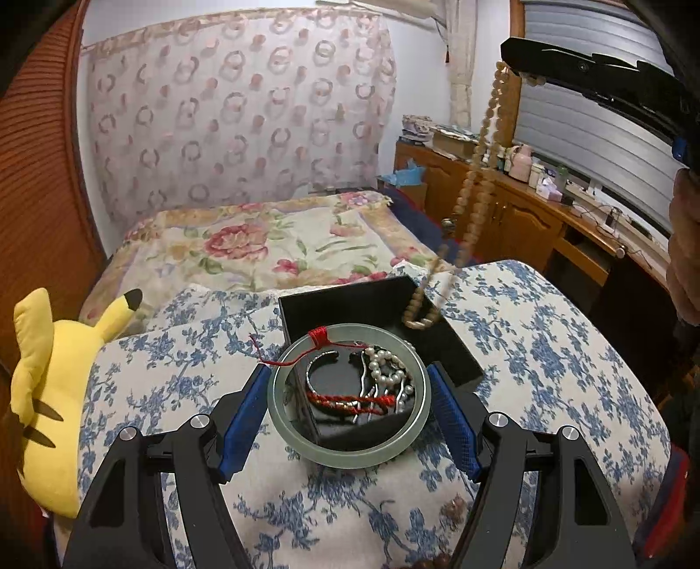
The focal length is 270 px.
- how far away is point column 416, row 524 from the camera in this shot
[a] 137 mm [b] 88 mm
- a
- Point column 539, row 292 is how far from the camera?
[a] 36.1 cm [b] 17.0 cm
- a
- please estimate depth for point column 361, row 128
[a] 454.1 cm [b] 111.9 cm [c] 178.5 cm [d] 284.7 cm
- c
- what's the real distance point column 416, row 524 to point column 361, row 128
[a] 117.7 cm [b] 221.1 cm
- b
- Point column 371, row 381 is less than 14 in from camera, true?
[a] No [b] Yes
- b
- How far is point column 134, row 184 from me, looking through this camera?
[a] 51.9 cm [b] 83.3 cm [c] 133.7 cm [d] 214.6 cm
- c
